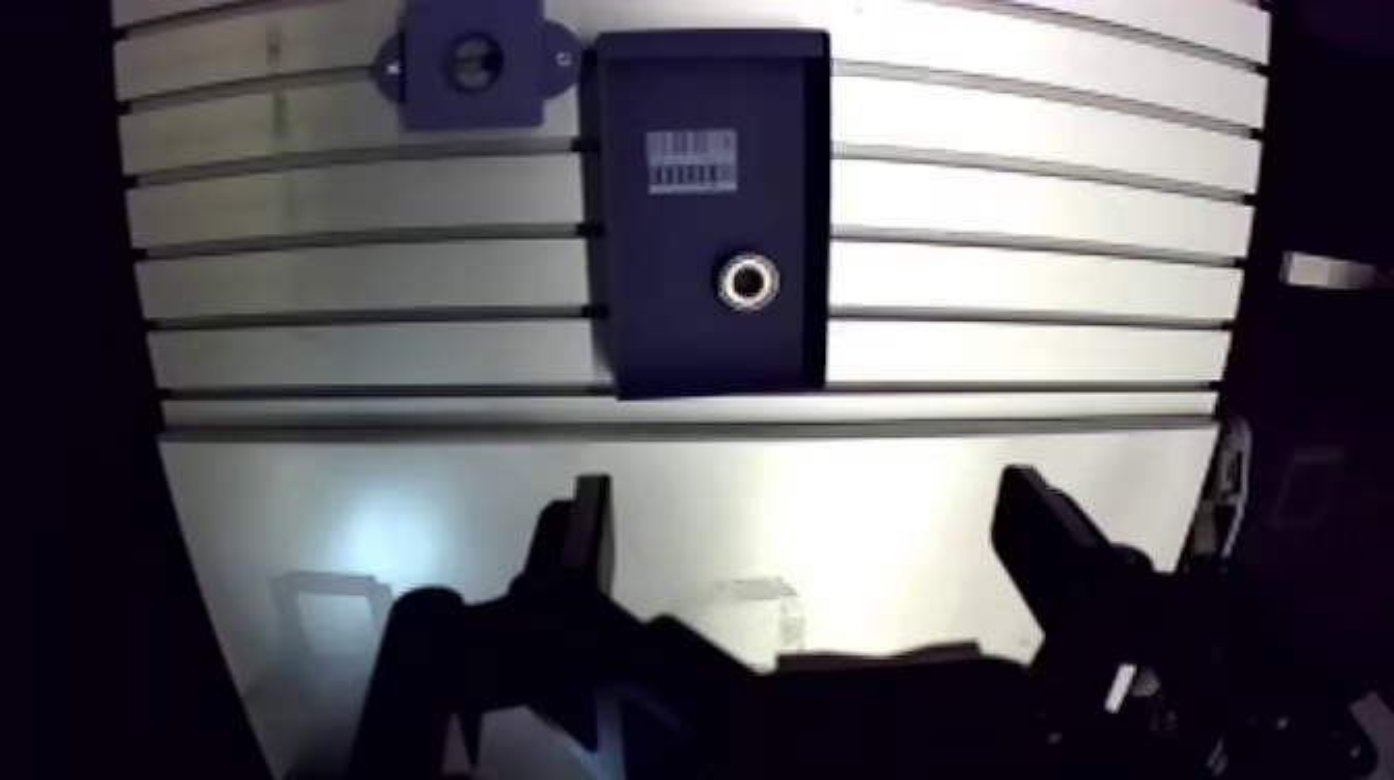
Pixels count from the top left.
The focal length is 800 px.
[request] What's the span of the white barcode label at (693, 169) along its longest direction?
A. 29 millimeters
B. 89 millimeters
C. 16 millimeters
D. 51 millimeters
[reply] D
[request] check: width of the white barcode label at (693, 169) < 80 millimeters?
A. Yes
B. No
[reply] A
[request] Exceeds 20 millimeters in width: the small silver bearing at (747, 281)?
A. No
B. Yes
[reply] B
